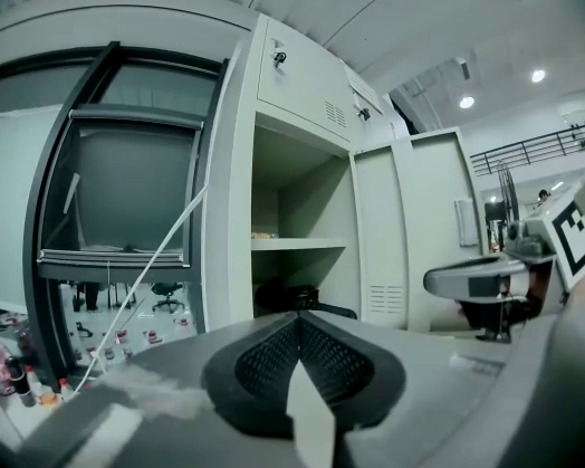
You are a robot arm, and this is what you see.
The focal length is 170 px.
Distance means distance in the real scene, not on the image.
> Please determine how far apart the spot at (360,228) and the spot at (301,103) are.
My estimate is 11.6 inches.
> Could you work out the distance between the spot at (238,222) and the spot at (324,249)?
Best guess: 11.9 inches.
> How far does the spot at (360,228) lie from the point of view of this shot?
It's 14.0 inches away.
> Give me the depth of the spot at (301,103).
I'd say 11.5 inches.
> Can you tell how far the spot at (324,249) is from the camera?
Maybe 18.0 inches.
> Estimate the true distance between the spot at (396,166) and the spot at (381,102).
21.2 inches
